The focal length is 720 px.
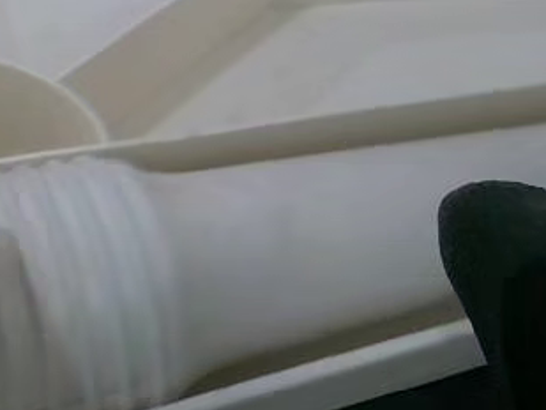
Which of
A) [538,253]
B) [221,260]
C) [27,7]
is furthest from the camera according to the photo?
[27,7]

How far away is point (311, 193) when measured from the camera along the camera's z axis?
12.9 cm

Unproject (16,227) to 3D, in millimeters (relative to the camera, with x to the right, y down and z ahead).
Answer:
(-38, 3, 104)

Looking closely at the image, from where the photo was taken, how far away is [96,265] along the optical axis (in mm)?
106

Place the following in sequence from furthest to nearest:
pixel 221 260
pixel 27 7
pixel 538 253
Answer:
pixel 27 7, pixel 221 260, pixel 538 253

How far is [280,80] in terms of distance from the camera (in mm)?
174

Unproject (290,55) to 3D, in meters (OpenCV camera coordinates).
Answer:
(0.004, -0.038, 0.183)

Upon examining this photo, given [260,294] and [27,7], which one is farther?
[27,7]

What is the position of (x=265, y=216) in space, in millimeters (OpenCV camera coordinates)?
(-1, 2, 123)

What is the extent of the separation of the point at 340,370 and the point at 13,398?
53 millimetres

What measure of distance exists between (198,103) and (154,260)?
6.0cm

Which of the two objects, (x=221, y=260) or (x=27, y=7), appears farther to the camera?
(x=27, y=7)

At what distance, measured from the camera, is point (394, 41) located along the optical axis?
19.7cm

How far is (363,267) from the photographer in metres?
0.12

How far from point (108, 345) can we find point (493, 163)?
0.272 feet

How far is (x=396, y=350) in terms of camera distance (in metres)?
0.12

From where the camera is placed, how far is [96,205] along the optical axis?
0.11 m

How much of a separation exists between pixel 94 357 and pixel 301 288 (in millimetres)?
35

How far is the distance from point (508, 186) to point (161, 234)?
0.165ft

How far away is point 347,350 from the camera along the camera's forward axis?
0.13m

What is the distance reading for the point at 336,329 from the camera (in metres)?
0.12

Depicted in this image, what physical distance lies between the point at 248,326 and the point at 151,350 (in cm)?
1.8
